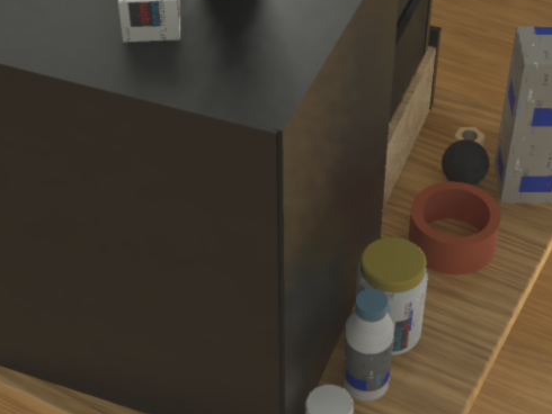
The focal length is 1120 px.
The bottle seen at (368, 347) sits 1.06 meters from the camera.
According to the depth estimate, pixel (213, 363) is 1.01 meters from the camera.
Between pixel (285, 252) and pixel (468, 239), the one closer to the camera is pixel (285, 252).
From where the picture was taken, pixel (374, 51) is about 0.99 meters away.
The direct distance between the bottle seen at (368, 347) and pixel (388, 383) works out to 0.08 meters.
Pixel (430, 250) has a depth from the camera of 1.22 meters.
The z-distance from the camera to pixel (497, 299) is 1.21 meters.
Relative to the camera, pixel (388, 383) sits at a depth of 1.12 meters.
